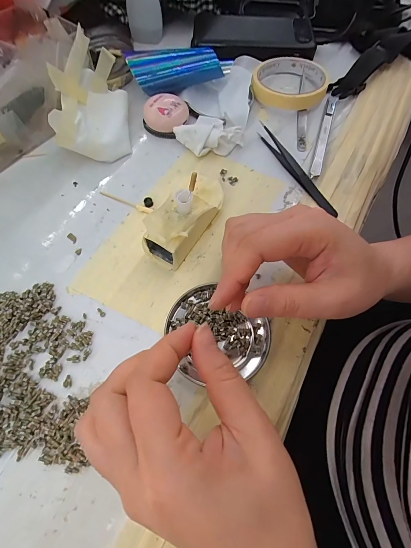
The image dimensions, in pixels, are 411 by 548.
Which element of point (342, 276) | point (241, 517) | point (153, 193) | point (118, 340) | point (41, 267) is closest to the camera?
point (241, 517)

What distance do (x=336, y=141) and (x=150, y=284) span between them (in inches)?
10.09

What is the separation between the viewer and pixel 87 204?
0.276 m

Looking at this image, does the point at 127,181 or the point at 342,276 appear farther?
the point at 127,181

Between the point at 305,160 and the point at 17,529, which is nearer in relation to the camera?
the point at 17,529

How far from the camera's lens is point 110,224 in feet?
0.875

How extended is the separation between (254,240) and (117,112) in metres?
0.251

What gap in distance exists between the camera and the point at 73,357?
21.5cm

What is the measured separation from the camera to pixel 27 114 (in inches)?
11.33

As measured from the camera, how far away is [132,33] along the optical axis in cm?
38.6

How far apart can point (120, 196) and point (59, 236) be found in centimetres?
6.9

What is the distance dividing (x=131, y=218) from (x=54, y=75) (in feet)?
0.511

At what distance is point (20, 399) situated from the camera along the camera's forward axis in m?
0.200

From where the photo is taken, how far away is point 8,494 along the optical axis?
0.595 ft

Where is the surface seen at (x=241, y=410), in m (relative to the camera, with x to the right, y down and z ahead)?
(0.017, 0.065, 0.136)

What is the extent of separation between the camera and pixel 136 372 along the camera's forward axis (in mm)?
129

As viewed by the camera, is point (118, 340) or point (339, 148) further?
point (339, 148)

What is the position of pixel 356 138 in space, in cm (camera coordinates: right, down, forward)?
(16.5, -14.8, 31.0)

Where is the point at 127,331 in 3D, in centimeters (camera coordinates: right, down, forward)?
(-6.2, 4.6, 22.6)

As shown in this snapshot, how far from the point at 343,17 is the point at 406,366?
1.735 feet

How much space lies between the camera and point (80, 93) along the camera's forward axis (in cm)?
29.0

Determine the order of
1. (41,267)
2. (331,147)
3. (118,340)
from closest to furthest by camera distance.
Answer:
(118,340), (41,267), (331,147)

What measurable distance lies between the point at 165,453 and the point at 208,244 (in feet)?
0.591
